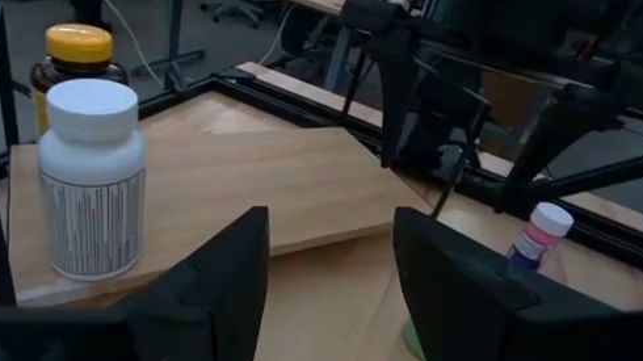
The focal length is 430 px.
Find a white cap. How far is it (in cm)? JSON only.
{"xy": [92, 104], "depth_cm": 24.6}
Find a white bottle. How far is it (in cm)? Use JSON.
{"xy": [92, 146], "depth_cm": 24.9}
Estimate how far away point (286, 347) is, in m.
0.337
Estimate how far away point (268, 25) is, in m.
3.849
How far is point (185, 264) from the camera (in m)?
0.072
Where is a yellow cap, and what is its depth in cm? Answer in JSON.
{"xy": [78, 43], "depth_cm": 31.2}
